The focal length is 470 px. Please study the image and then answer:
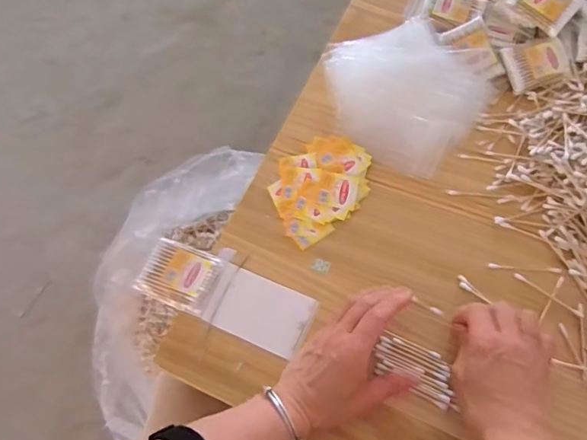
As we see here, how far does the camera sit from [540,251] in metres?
0.457

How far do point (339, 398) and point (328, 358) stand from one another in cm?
3.3

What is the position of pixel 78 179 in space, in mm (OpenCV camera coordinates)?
(-509, -100, 1173)

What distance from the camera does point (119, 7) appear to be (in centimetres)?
140.5

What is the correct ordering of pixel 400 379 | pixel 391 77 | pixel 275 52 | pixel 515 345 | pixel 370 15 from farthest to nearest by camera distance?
1. pixel 275 52
2. pixel 370 15
3. pixel 391 77
4. pixel 400 379
5. pixel 515 345

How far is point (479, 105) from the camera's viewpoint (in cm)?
50.9

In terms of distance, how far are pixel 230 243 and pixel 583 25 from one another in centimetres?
47.4

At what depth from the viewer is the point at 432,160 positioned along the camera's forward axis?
19.94 inches

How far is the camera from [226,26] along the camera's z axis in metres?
1.266

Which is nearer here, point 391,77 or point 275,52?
point 391,77

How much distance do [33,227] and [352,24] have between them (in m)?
0.901

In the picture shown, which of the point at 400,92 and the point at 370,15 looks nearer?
the point at 400,92

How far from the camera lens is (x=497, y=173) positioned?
496 millimetres

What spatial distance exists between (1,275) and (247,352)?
903mm

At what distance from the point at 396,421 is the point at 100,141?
1012 millimetres

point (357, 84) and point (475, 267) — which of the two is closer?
point (475, 267)

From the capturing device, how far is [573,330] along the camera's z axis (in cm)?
42.8

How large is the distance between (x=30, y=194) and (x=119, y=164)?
0.202m

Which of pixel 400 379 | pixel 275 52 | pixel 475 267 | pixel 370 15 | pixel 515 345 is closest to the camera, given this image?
pixel 515 345

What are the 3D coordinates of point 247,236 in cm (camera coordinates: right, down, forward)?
(-4.7, 1.7, 51.0)

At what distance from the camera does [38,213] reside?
1139 mm

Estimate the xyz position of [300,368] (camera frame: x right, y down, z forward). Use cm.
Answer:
(0.8, 12.9, 42.0)

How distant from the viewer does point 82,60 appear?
4.641ft
